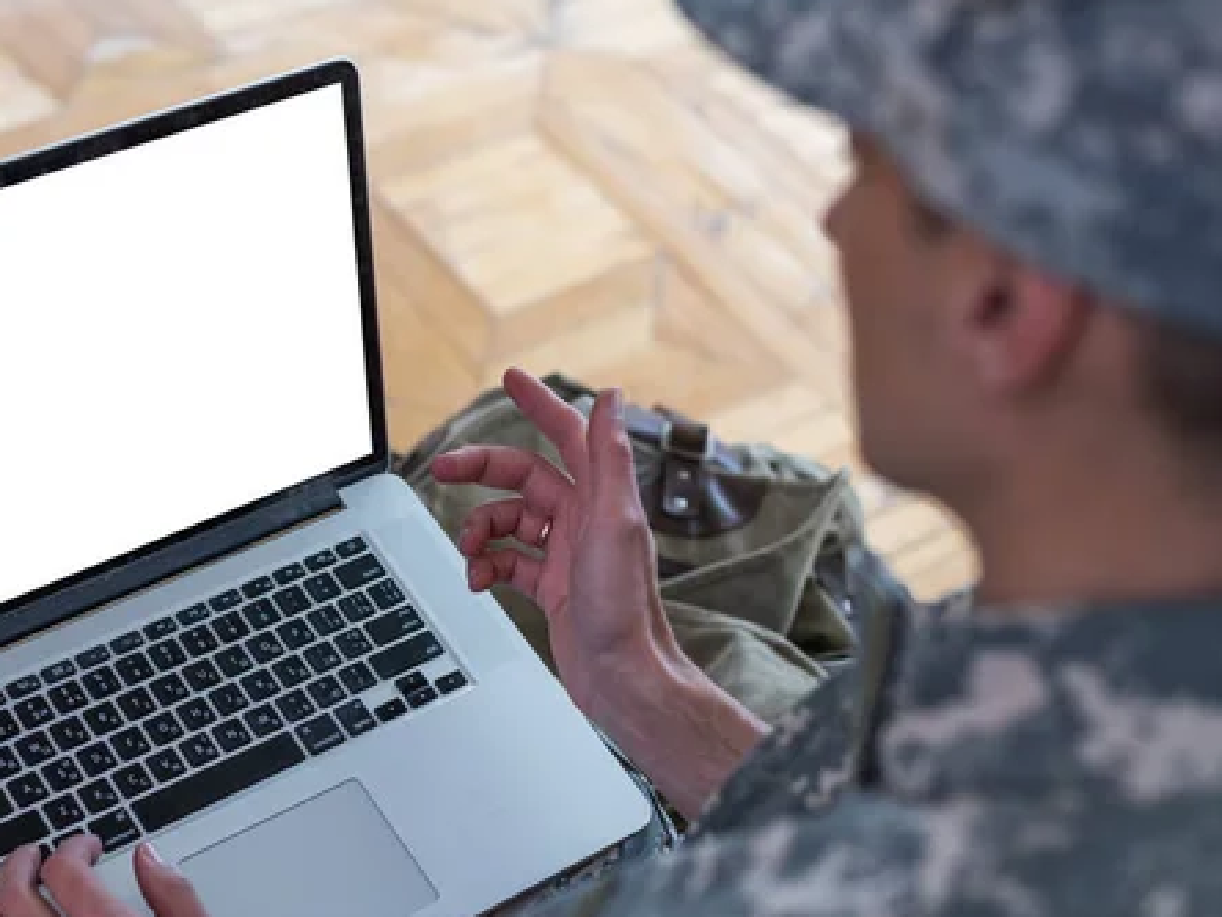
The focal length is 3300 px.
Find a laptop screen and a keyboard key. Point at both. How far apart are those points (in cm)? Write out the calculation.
Laptop screen: at (45, 378), depth ≈ 155.0 cm
Keyboard key: at (218, 783), depth ≈ 153.4 cm
Difference in the image plane ≈ 20.6 cm
Depth difference = 155.0 - 153.4 = 1.6 cm
Total distance = √(difference in the image plane² + depth difference²) = √(20.6² + 1.6²) = 20.7 cm
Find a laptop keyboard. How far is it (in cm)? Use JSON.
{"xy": [180, 709], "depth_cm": 155.7}
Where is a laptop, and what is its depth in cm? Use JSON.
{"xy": [130, 549], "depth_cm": 159.9}
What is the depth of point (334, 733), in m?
1.559
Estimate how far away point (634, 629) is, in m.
1.562
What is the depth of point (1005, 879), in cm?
114.3
